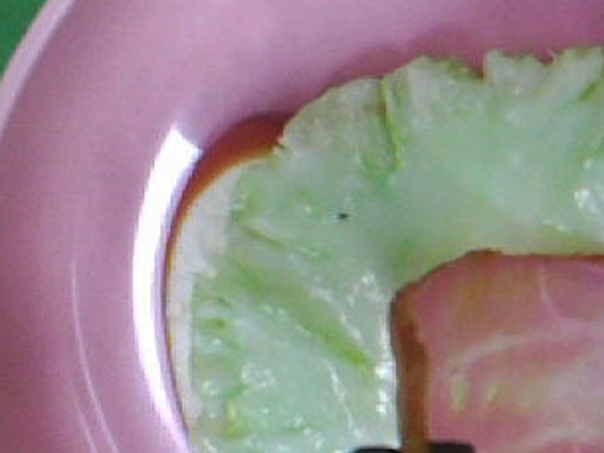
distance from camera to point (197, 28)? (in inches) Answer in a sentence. The z-distance from the camera to point (197, 28) is 6.9 inches.
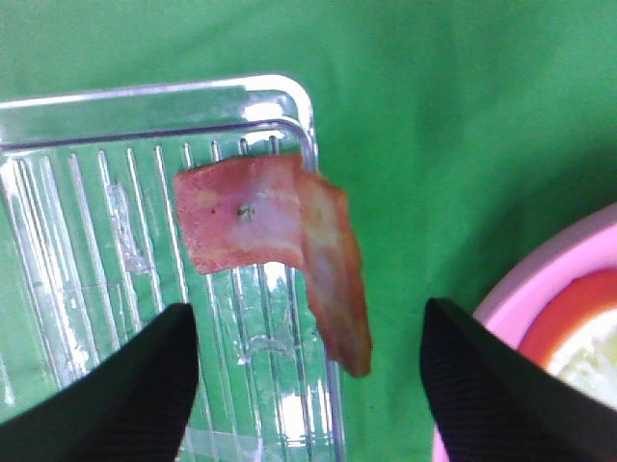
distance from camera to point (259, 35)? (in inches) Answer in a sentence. The z-distance from the camera to point (259, 35) is 6.6 inches.
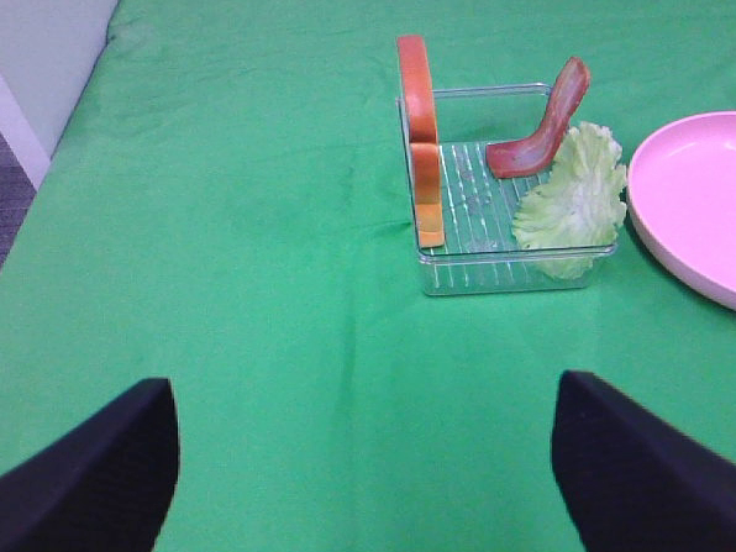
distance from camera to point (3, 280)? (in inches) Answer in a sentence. The z-distance from the camera to point (3, 280) is 18.3 inches.
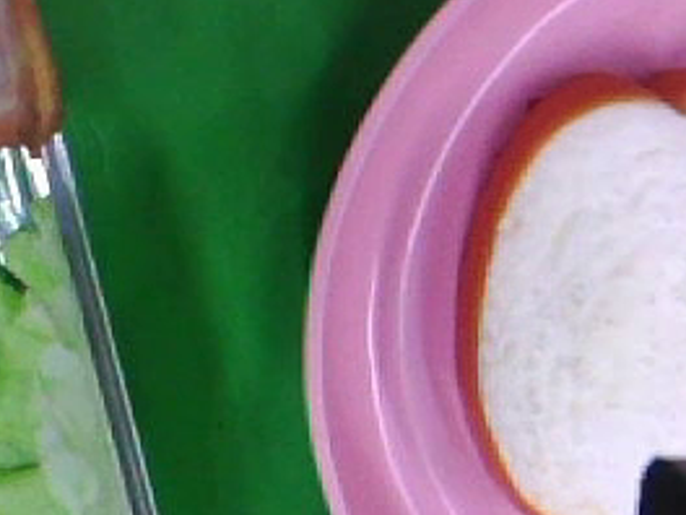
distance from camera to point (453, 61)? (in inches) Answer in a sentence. The z-distance from the camera to point (453, 61) is 9.7 inches.
